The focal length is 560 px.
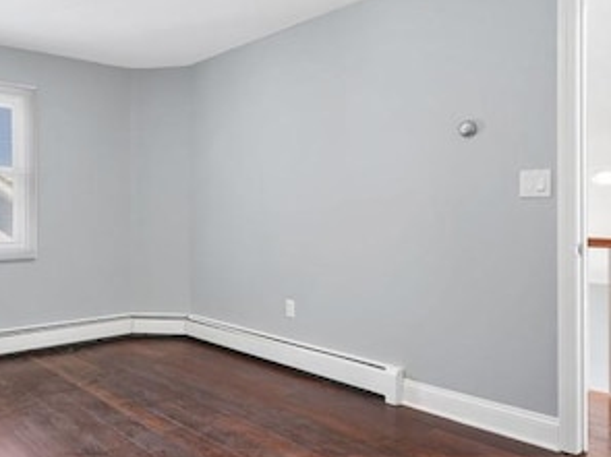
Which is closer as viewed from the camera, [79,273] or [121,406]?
[121,406]

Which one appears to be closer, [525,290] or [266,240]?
[525,290]

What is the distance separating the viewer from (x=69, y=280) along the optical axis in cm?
425

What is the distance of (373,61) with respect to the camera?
3405 mm

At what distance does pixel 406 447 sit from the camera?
2696 mm

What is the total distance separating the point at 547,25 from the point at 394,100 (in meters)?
0.82

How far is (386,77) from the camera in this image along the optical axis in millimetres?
3353

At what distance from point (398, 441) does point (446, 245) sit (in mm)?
1022

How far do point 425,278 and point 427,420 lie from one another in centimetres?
73

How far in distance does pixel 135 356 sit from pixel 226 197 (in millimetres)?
1402

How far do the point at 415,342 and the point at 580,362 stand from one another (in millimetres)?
778

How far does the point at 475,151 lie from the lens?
3.03 metres

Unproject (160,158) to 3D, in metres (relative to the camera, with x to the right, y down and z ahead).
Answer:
(-1.26, -0.60, 4.67)

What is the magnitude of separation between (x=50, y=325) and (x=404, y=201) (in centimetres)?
280

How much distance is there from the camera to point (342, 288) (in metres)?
3.61

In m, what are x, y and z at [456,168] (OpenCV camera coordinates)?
(0.74, -0.31, 3.09)

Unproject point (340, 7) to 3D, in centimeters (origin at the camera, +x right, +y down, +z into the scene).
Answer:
(19, -137, 355)

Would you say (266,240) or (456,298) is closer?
(456,298)

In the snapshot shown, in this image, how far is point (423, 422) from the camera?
3022mm

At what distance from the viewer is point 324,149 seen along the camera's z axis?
12.1 feet

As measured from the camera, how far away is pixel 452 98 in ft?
10.2
